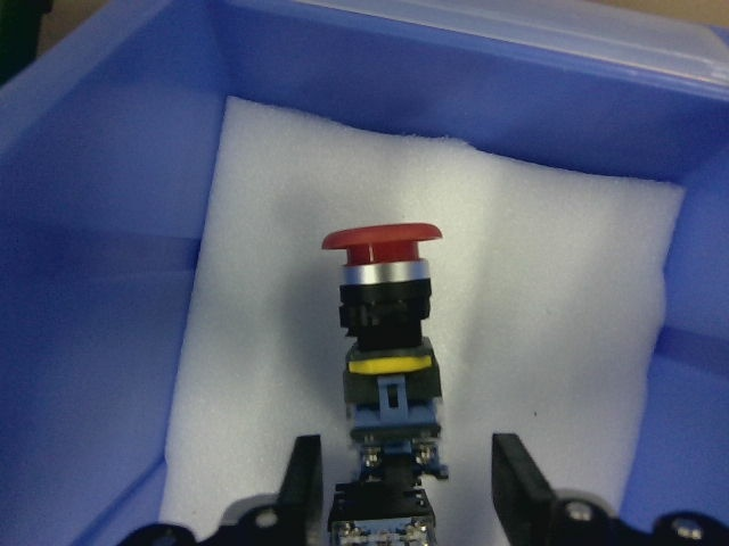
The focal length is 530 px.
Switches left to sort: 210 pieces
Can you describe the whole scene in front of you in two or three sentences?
I'm looking down into a blue bin lined with a sheet of white foam-like padding. A switch with a red mushroom-shaped head, a silver collar and a black, blue and yellow body lies on the padding. Two dark gripper fingers reach in from the bottom of the view, on either side of the switch's lower end.
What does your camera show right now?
My camera shows a push-button switch with a red mushroom-shaped head lying on white padding inside a blue bin, with my gripper's fingers at the bottom edge.
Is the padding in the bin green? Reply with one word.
No
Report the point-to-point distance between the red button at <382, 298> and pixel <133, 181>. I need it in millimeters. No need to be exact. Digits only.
78
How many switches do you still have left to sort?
I have 210 pieces left to sort.
